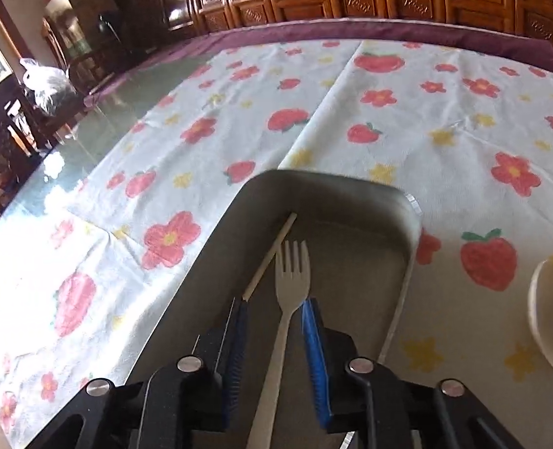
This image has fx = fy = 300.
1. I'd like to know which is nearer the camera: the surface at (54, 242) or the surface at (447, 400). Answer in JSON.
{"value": "surface at (447, 400)"}
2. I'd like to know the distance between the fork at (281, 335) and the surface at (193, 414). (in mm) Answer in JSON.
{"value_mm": 132}
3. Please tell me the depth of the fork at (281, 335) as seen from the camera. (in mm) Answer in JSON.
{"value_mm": 189}
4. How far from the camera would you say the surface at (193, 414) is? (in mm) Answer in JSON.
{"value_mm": 62}
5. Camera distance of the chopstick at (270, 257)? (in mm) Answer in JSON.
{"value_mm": 229}
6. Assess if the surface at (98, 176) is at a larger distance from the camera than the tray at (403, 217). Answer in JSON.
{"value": true}
